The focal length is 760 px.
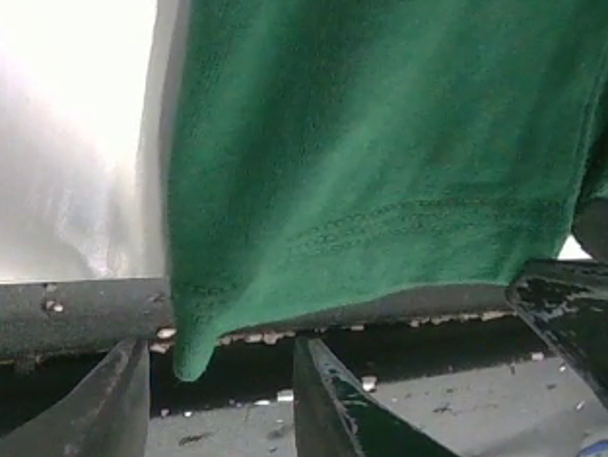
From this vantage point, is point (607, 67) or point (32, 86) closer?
point (32, 86)

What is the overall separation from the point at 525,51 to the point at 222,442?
0.386 feet

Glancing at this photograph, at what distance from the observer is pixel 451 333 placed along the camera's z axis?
0.247 meters

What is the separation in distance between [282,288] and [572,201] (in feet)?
0.271

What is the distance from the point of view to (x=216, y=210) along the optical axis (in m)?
0.143

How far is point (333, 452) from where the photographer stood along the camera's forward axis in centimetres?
9.9

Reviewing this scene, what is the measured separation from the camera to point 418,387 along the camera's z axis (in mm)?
233

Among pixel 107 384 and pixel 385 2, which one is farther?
pixel 385 2

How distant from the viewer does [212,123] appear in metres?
0.136

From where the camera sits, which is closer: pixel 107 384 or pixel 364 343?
pixel 107 384

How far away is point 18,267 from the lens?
0.134m

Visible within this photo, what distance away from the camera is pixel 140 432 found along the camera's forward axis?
13.6cm

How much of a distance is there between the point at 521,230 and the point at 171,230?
0.299 feet

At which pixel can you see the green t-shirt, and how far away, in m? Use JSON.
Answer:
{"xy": [416, 45], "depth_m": 0.148}

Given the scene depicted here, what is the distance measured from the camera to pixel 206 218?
0.143 metres

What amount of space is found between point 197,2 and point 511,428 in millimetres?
212

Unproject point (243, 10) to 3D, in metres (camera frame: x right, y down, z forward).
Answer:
(-0.010, -0.036, 0.128)

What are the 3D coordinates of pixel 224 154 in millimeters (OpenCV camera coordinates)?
(-15, -14, 139)
